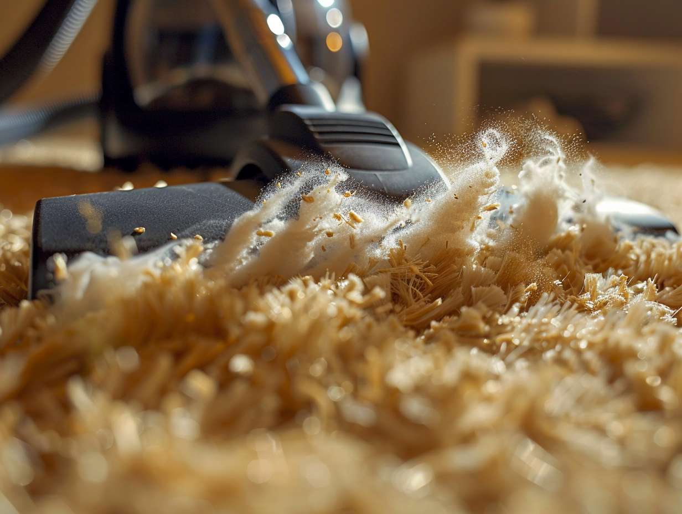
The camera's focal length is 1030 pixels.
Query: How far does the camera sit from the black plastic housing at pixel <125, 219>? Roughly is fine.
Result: Close to 438 millimetres.
